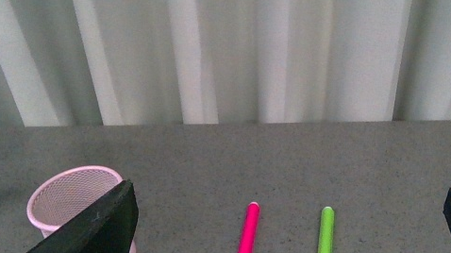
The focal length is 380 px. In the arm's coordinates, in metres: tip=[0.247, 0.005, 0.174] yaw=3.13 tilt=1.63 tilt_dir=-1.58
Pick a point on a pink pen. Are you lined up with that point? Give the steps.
Pink pen: at (246, 245)
Spot straight below the gripper: below the picture
Error right in the picture ~ -0.026 m
Error up in the picture ~ 0.230 m
Picture right, in the arm's axes = (cos(yaw), sin(yaw)) = (cos(3.13), sin(3.13)) = (-1.000, 0.012)
Picture up, in the arm's axes = (-sin(yaw), cos(yaw)) = (-0.012, -1.000)
Move = error right * picture right + error up * picture up = -0.026 * (-1.000, 0.012) + 0.230 * (-0.012, -1.000) = (0.023, -0.230) m
Goal = tip + move = (0.247, 0.005) + (0.023, -0.230) = (0.270, -0.225) m
Distance to move = sqrt(0.023**2 + (-0.230)**2) = 0.231 m
Lined up (within 0.02 m)? 0.231 >= 0.02, so no
